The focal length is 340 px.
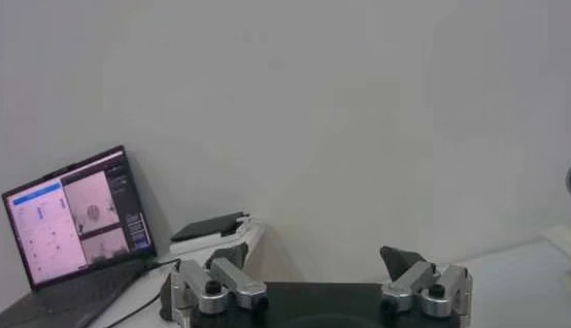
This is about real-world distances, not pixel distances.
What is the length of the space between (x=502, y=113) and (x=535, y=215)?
202 millimetres

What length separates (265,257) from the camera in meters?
0.74

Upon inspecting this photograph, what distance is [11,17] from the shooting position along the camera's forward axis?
2.443ft

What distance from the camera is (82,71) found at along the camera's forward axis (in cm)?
73.8

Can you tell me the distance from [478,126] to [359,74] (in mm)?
235

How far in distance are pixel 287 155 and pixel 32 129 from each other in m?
0.59

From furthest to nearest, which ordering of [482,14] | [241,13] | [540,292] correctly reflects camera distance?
[241,13] → [482,14] → [540,292]

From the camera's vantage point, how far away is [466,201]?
0.62m

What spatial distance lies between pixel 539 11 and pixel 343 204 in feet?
1.55

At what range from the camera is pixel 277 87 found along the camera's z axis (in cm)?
65.5

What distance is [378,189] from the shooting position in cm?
65.5

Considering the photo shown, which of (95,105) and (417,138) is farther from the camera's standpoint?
(95,105)

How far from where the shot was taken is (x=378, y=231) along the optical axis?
0.67 meters

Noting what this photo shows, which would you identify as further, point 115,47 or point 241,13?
point 115,47

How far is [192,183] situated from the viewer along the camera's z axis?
74.0 cm

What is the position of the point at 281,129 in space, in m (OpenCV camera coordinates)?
(-0.006, -0.068, 0.672)

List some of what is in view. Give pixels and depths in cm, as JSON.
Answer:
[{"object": "laptop", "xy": [74, 219], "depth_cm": 78.2}]

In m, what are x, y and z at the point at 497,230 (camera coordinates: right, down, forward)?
(0.405, 0.127, 0.622)
